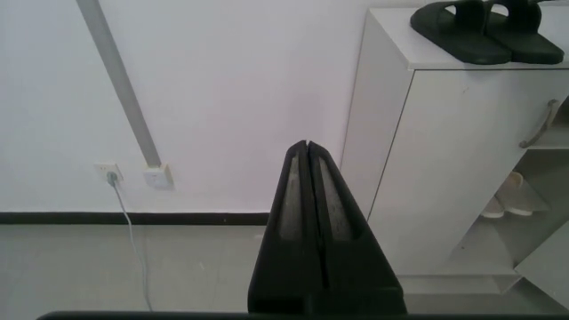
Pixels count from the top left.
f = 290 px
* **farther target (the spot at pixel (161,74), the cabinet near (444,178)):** The spot at pixel (161,74)
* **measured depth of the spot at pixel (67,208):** 36.6 inches
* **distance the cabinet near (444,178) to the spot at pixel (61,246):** 44.3 inches
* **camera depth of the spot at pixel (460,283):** 35.2 inches
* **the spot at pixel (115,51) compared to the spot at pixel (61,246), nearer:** The spot at pixel (115,51)
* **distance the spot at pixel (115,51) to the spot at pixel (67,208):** 24.1 inches
